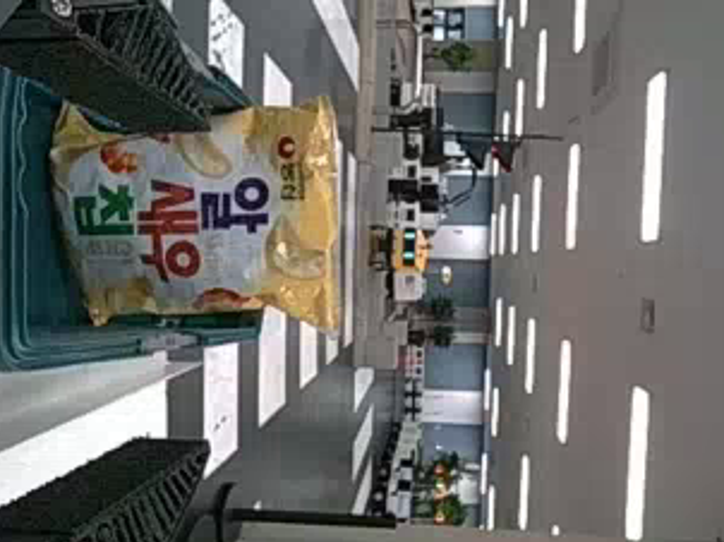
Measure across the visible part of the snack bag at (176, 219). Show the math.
Real size ≈ 21.5 cm
Edge pixels: (62, 223), (336, 215)
Size in pixels = sqrt((336 - 62)^2 + (223 - 215)^2) = 274 px
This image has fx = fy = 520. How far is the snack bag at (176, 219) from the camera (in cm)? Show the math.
Depth = focal length * real size / size in pixels = 520 * 21.5 / 274 = 40.8 cm
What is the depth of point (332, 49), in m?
4.794
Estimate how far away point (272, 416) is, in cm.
340.2
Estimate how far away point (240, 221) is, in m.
0.400
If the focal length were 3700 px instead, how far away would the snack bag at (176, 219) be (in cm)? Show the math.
Depth = focal length * real size / size in pixels = 3700 * 21.5 / 274 = 290.3 cm
